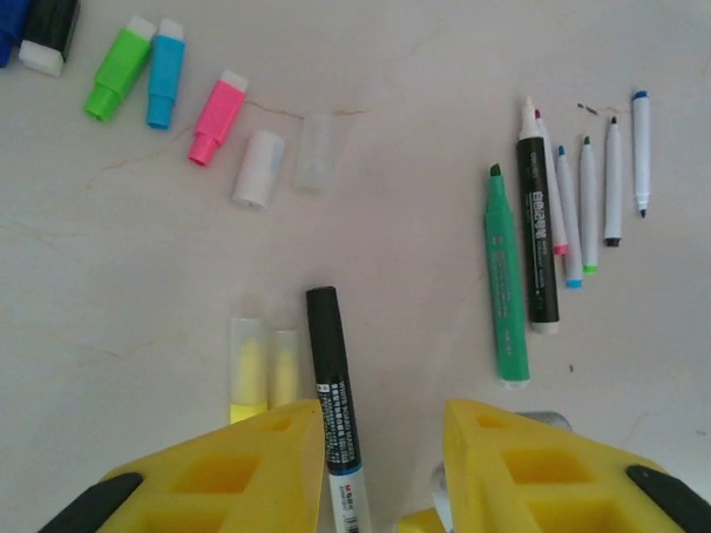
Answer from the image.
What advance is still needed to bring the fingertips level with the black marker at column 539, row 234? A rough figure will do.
roughly 0.17 m

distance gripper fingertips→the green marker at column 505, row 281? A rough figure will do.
roughly 0.17 m

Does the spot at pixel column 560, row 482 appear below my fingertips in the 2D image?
yes

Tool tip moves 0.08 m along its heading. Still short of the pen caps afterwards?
yes

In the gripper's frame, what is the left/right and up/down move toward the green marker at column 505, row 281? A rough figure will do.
right 0.07 m, down 0.05 m

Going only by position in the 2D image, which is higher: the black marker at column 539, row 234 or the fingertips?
the black marker at column 539, row 234

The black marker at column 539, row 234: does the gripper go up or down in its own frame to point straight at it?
down

